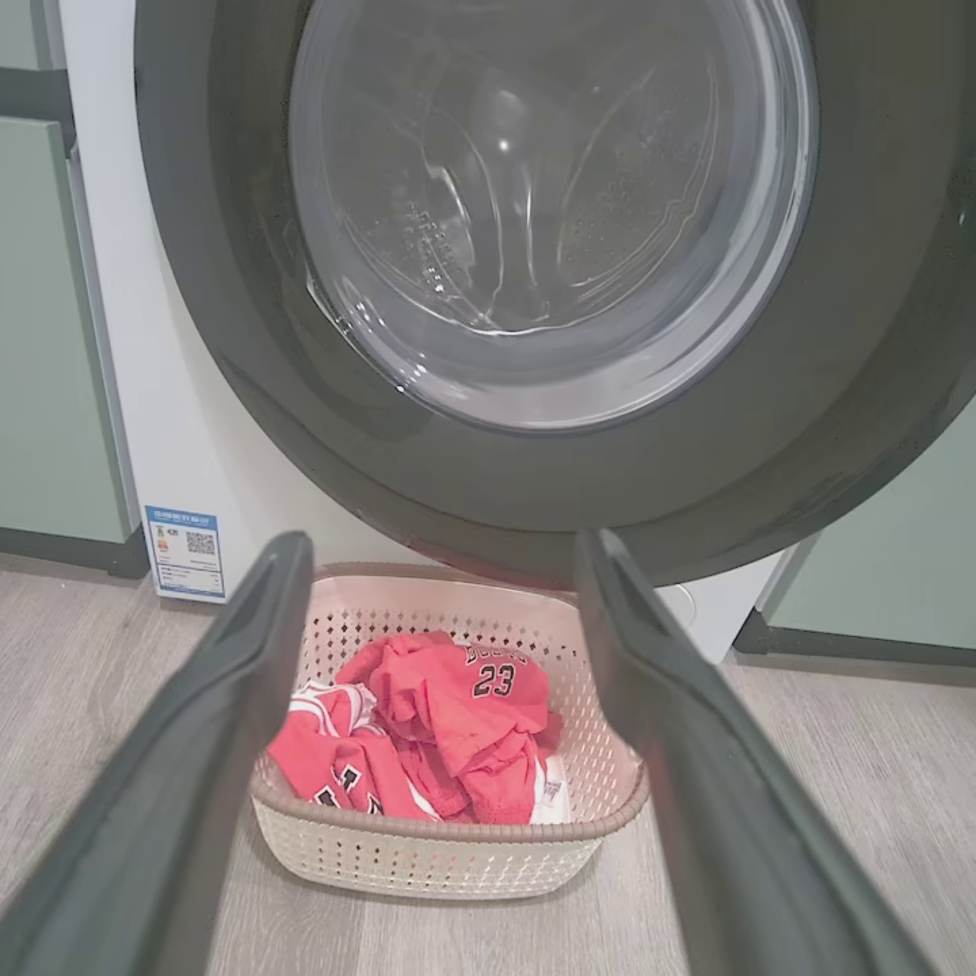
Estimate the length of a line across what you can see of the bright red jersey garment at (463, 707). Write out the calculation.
True size ≈ 17.7 cm
Endpoints: (409, 634), (533, 800)
Size in the image = √((533 - 409)² + (800 - 634)²) = 207 px
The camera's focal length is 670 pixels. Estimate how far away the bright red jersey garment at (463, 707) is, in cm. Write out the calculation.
Distance from the camera = focal length · true size / size in the image = 670 · 17.7 / 207 = 57.3 cm
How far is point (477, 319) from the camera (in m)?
0.524
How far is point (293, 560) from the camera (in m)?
0.098
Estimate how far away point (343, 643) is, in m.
0.611
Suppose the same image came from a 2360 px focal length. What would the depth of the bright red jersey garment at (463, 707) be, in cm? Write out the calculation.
Distance from the camera = focal length · true size / size in the image = 2360 · 17.7 / 207 = 201.8 cm
